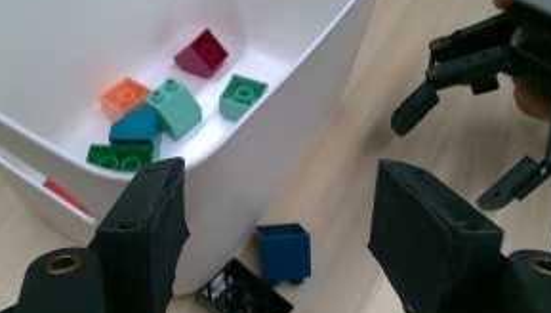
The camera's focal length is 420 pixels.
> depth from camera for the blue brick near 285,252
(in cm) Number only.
26.0
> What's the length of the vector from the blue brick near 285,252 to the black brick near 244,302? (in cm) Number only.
4.0
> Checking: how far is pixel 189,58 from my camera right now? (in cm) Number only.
36.5
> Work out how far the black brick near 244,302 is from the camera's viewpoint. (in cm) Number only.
24.1
